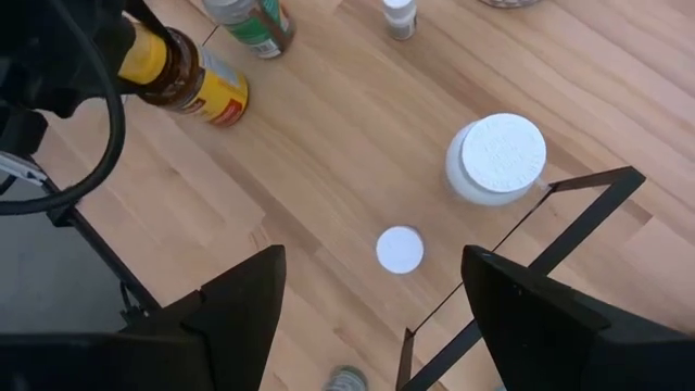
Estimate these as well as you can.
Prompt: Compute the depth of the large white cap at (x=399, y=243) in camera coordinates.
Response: 28.8 cm

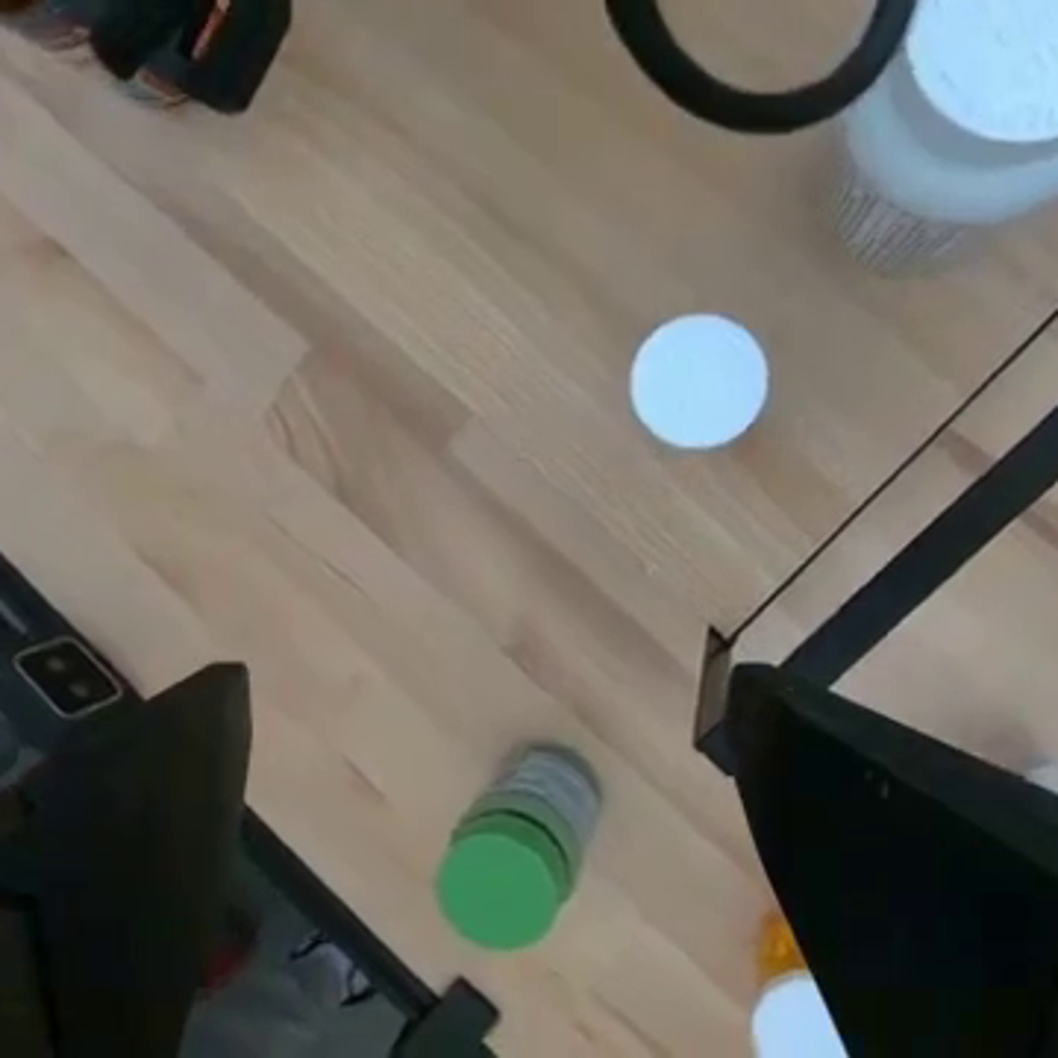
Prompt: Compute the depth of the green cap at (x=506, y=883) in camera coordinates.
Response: 33.5 cm

